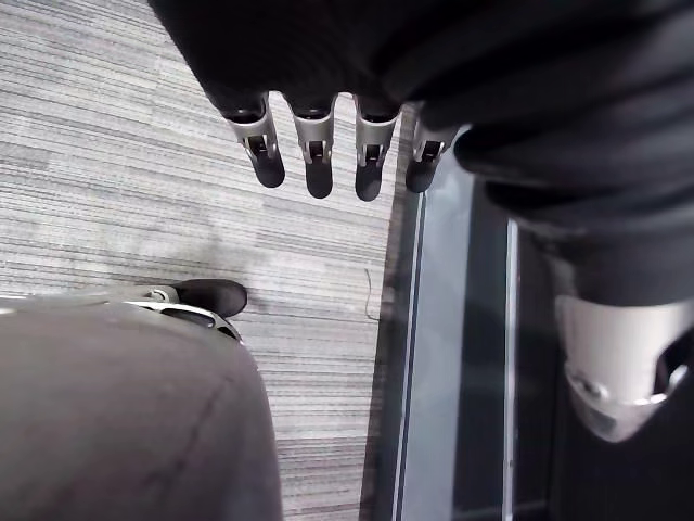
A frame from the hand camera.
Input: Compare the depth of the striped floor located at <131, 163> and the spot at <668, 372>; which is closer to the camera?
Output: The spot at <668, 372>.
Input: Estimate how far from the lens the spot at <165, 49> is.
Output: 551 mm.
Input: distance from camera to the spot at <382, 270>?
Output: 665 mm.
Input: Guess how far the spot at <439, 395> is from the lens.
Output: 545 mm.
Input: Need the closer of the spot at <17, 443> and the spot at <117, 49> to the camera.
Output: The spot at <17, 443>.
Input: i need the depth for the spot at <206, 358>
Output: 155 mm.
